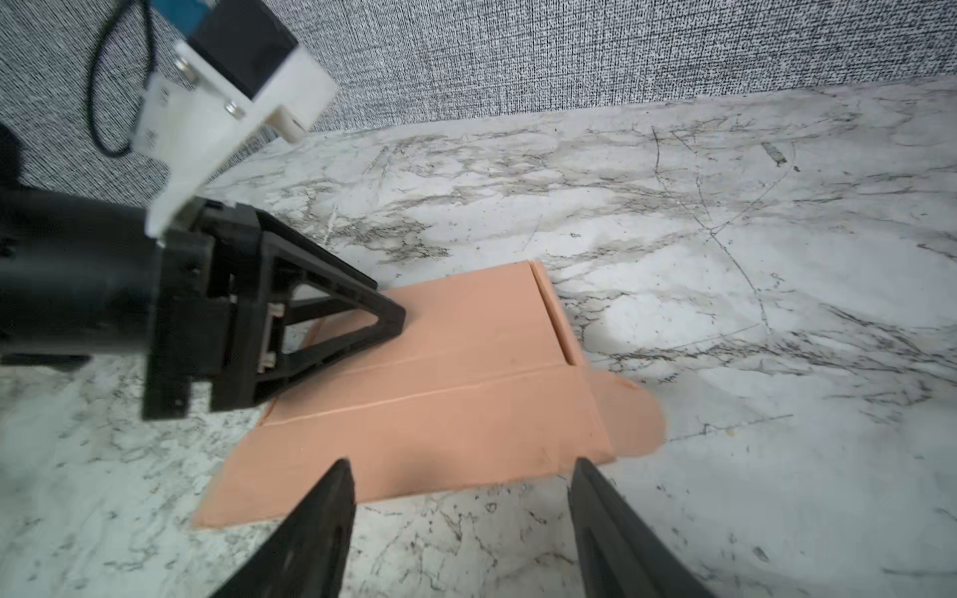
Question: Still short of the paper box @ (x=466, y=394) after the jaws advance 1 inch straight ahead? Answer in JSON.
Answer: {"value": true}

